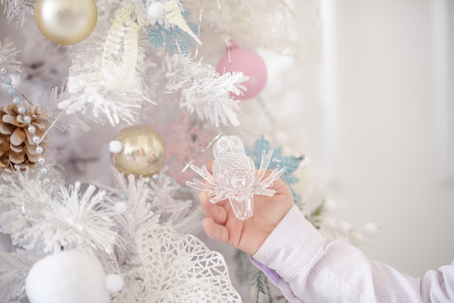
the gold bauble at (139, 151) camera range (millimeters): 650
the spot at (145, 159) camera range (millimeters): 653
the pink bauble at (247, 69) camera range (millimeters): 734
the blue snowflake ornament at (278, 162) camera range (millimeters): 710
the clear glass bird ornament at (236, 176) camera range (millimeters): 592
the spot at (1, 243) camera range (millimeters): 657
